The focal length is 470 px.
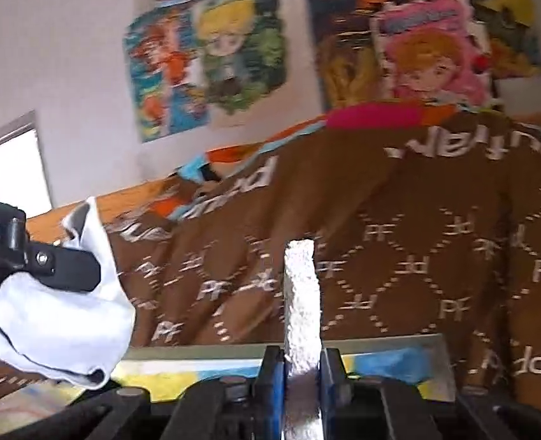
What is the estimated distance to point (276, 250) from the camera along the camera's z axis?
0.569m

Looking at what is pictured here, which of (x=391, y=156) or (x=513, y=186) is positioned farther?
(x=391, y=156)

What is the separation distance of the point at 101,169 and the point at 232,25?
632 mm

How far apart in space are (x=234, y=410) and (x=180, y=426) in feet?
0.052

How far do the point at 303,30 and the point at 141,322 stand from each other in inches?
32.39

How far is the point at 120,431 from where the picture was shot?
0.071 meters

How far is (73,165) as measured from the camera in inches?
59.43

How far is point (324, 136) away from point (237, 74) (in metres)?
0.561

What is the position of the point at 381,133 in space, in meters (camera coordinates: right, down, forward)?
(0.163, -0.129, 0.679)

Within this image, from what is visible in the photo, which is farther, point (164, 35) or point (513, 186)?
point (164, 35)

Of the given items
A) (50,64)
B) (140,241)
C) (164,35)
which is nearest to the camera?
(140,241)

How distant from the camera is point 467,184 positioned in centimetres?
54.1

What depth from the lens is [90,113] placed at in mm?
1431

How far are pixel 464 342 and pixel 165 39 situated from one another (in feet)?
3.852

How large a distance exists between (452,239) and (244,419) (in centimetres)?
46.3

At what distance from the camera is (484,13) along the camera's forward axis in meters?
0.904

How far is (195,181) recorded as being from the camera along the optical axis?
104.9 cm

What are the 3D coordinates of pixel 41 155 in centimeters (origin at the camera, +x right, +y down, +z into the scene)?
(-83.8, -24.0, 157.2)

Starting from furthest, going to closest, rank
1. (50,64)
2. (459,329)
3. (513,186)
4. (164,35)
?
(50,64) → (164,35) → (513,186) → (459,329)

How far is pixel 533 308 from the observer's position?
1.091 feet

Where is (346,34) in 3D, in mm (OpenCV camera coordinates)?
(174, -442, 1049)

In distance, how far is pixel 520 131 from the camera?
1.938 feet

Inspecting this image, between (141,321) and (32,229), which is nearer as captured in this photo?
(141,321)
